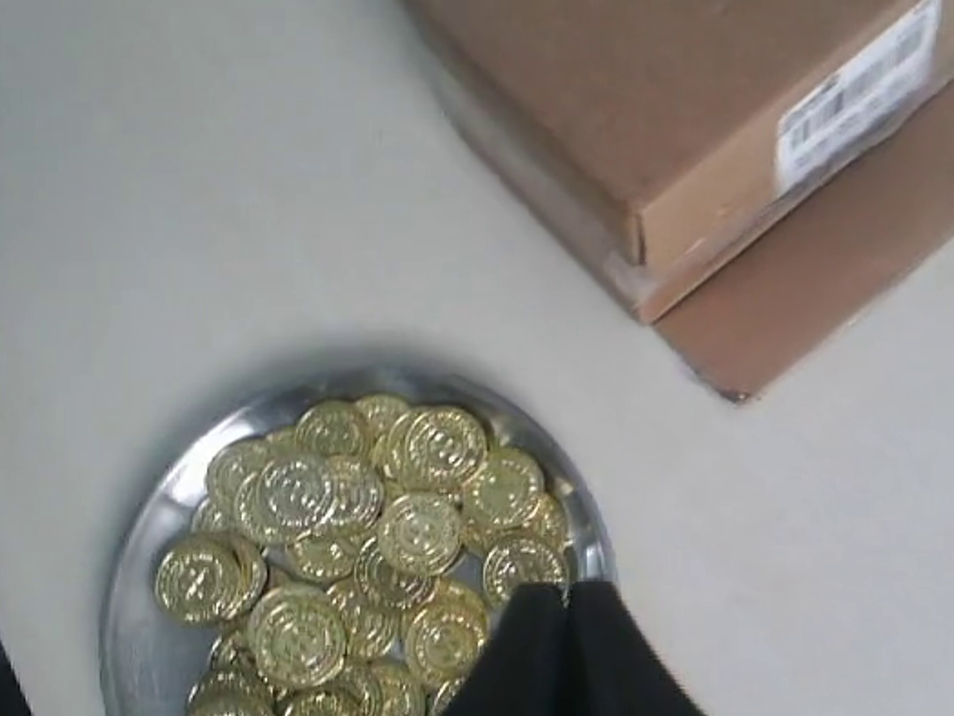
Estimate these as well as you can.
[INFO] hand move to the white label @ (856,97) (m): right 0.107, up 0.063, forward 0.233
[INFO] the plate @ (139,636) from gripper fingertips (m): 0.301
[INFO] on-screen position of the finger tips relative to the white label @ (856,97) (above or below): below
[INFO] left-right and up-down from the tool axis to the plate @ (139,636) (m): left 0.166, down 0.142
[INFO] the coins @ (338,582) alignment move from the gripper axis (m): left 0.086, down 0.122
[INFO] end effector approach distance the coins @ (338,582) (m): 0.214
